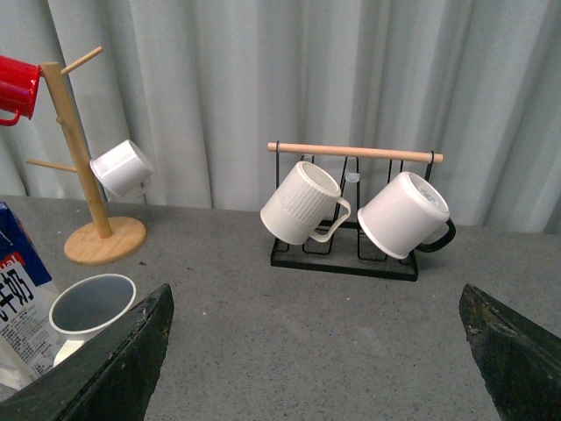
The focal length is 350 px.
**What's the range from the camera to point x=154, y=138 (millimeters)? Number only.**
626

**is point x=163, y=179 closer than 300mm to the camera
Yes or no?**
No.

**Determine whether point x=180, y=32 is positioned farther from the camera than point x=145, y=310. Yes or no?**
Yes.

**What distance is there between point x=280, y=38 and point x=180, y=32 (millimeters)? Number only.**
154

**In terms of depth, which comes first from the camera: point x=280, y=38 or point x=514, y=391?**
point x=514, y=391

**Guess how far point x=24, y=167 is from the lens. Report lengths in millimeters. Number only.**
730

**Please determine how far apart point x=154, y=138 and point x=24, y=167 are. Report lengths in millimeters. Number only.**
333

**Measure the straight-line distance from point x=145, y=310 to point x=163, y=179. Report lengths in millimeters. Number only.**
635

